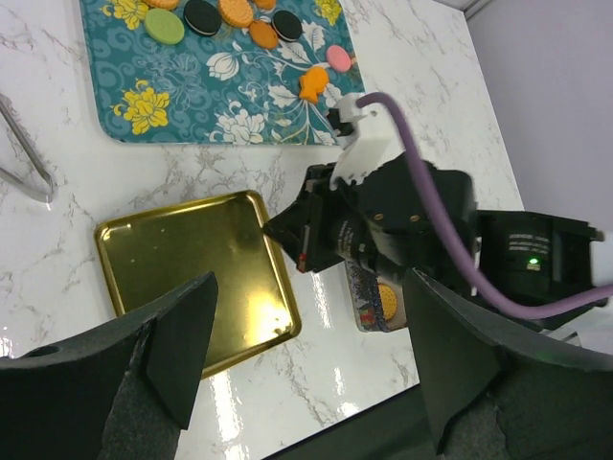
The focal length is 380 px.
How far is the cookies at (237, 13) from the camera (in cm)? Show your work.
Real span ≈ 4.5 cm
Edge pixels: (220, 13), (253, 13)
Span in pixels = 253 - 220 = 33 px
Distance from the camera = focal length × real span / span in pixels = 380 × 4.5 / 33 = 51.8 cm
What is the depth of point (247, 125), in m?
0.47
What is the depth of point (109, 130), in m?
0.38
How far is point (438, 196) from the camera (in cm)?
20.8
